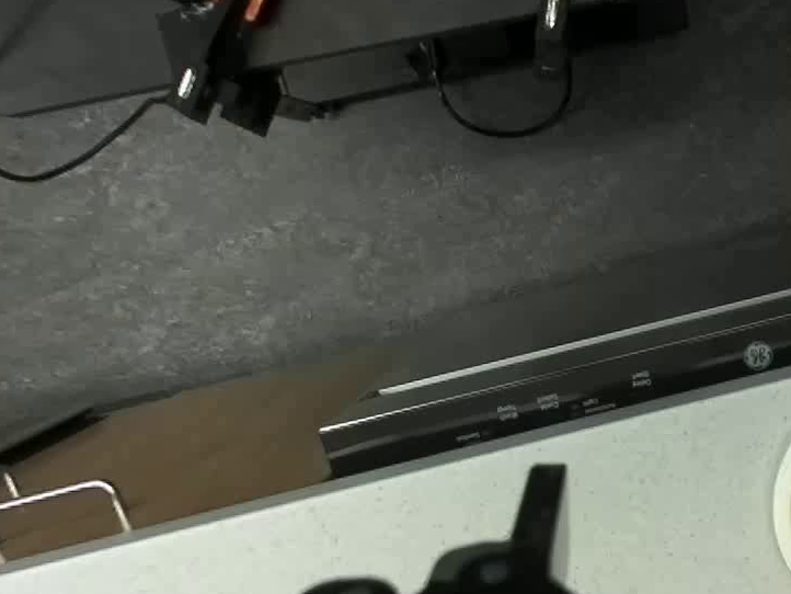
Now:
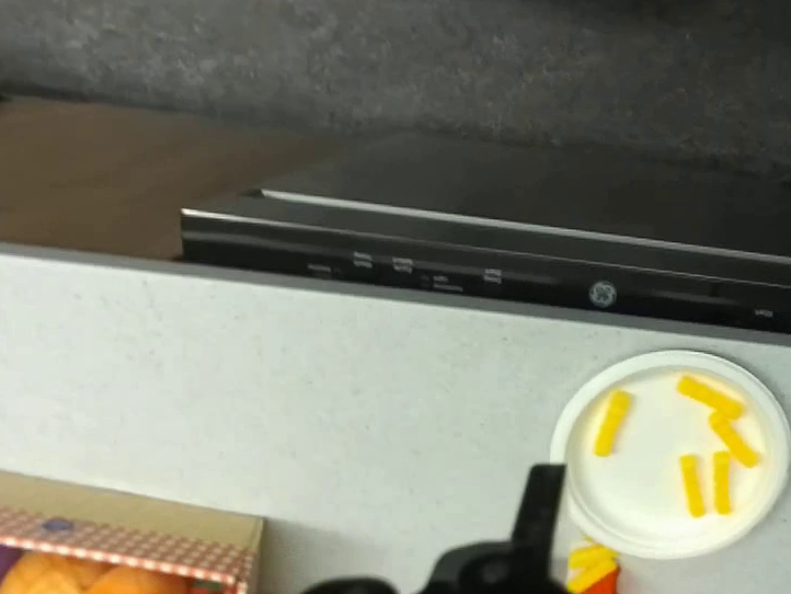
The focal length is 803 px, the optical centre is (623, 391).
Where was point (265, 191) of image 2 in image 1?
[381, 390]
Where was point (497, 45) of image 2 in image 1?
[519, 203]
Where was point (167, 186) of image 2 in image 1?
[280, 430]
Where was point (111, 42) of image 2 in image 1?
[177, 335]
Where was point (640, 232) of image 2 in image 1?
[754, 293]
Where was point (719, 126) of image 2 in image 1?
[750, 194]
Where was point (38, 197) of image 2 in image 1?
[172, 479]
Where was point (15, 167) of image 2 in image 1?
[138, 464]
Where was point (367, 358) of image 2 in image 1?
hidden
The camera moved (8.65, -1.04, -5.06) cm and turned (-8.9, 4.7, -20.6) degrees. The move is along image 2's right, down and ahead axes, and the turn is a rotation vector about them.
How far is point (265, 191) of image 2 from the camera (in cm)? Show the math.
In image 1: (381, 390)
Lens distortion: small
Without the rotation = (381, 390) rotated by (8.9, -4.7, 20.6) degrees = (342, 163)
Shift in x = 342 - 265 = 77 px
Pixels from centre = 342 - 623 = -281 px
Depth = (focal length * move right - pixels from centre * move ahead) / shift = (803 * 8.65 - (-281) * (-5.06)) / 77 = (6945.95 - 1421.86) / 77 = 5524.09 / 77 = 71.7 cm
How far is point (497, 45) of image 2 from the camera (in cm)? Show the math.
In image 1: (519, 203)
Lens distortion: small
Without the rotation = (519, 203) rotated by (8.9, -4.7, 20.6) degrees = (546, 26)
Shift in x = 546 - 497 = 49 px
Pixels from centre = 546 - 623 = -77 px
Depth = (focal length * move right - pixels from centre * move ahead) / shift = (803 * 8.65 - (-77) * (-5.06)) / 49 = (6945.95 - 389.62) / 49 = 6556.33 / 49 = 133.8 cm
